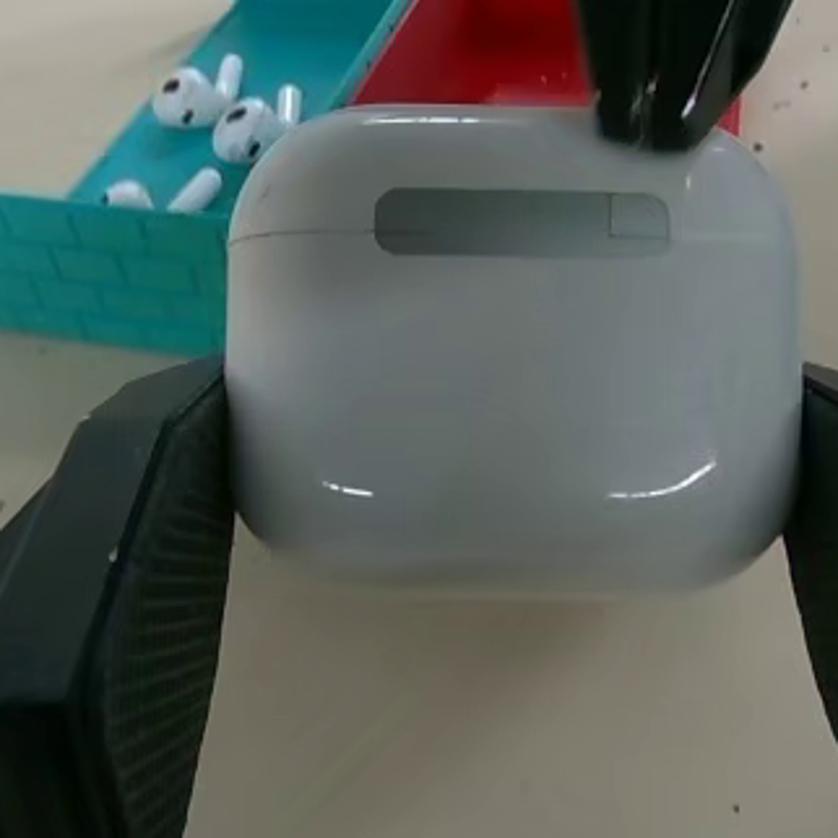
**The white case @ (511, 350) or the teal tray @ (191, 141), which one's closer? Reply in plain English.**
Of the white case @ (511, 350) and the teal tray @ (191, 141), the one nearer the lens is the white case.

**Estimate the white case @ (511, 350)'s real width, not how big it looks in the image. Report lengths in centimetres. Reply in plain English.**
The real-world width of the white case @ (511, 350) is close to 5.0 centimetres.

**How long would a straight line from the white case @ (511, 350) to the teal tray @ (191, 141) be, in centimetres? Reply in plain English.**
The segment joining the white case @ (511, 350) and the teal tray @ (191, 141) has a length of 20.4 centimetres.

